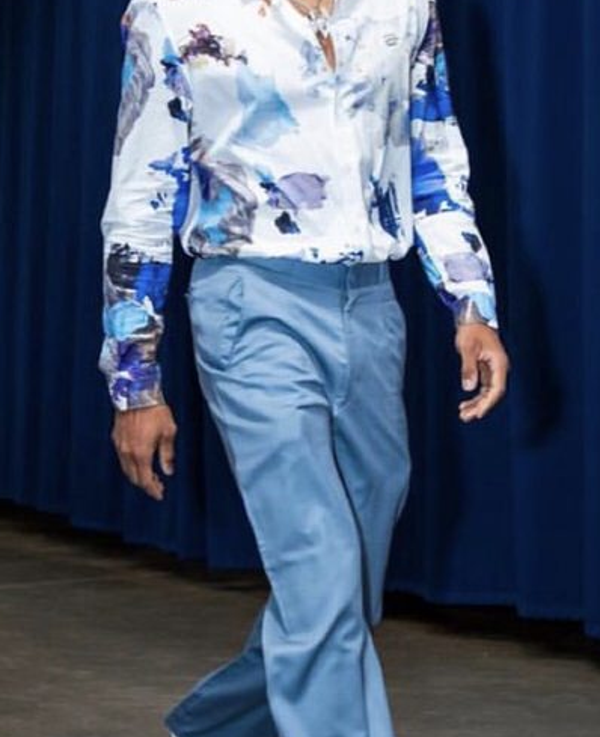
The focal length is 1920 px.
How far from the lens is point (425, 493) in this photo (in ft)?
13.5

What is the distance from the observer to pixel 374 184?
2230 millimetres

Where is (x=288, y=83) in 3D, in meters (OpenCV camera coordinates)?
(-0.01, -0.32, 2.17)

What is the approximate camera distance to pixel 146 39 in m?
2.20

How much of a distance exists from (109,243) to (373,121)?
34cm

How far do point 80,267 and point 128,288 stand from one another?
3379 millimetres

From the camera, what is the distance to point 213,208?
7.19ft

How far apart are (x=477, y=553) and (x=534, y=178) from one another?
79cm

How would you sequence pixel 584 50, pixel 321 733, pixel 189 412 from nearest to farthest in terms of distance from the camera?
pixel 321 733
pixel 584 50
pixel 189 412

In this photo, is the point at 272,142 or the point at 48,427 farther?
the point at 48,427

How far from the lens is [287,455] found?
2049mm

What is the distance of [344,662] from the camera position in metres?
1.99

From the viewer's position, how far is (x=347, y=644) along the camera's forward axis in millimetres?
1990

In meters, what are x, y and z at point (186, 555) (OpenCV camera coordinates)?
(-0.29, 0.48, 4.96)

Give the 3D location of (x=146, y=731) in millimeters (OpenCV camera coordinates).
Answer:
(-256, 608, 3230)

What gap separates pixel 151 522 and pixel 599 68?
207 cm

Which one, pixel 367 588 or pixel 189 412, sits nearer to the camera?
pixel 367 588

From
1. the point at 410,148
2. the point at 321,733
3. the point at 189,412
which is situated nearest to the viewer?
the point at 321,733

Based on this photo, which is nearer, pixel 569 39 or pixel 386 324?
pixel 386 324

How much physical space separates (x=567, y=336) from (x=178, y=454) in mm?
1458

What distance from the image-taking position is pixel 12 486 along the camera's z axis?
6045 mm

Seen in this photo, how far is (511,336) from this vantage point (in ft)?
12.7

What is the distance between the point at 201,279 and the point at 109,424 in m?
3.26
